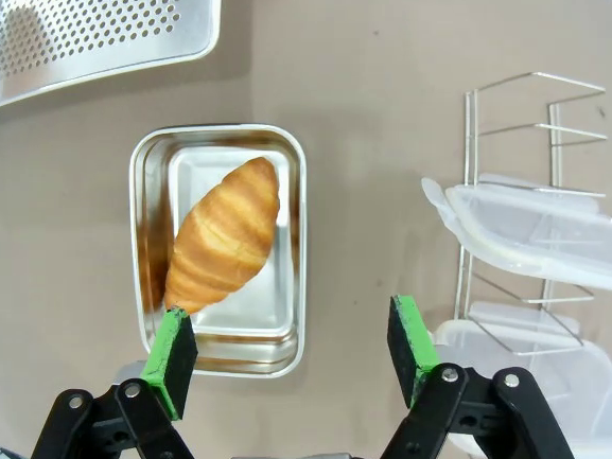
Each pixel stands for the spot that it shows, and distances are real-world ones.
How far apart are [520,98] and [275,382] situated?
0.342 m

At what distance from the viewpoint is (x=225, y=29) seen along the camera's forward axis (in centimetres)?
30.7

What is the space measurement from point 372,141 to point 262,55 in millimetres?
120

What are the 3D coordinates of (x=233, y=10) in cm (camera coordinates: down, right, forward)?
(-19.8, -6.5, 30.5)

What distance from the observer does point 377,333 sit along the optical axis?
324mm

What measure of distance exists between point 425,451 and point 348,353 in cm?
26.5

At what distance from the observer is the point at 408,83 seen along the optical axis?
0.991ft

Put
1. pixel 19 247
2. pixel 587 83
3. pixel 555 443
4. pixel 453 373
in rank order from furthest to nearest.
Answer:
pixel 19 247 > pixel 587 83 > pixel 453 373 > pixel 555 443

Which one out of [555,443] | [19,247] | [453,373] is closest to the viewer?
[555,443]

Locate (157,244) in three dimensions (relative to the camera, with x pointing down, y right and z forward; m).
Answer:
(0.012, -0.123, 0.303)

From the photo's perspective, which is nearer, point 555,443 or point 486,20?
point 555,443

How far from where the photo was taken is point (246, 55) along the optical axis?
0.308 m

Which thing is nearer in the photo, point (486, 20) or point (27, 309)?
point (486, 20)

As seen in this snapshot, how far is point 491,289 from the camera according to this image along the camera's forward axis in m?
0.313

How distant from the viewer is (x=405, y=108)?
30.4cm

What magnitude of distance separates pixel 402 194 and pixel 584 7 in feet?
0.973

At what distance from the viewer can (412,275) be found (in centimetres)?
31.7

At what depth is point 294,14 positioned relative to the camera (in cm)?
30.2

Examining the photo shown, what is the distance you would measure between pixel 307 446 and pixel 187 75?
1.208 ft

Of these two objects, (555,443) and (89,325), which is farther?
(89,325)

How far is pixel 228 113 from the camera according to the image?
1.030 ft

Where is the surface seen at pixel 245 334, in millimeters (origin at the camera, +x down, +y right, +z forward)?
(93, -54, 331)

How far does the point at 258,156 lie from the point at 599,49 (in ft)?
1.200
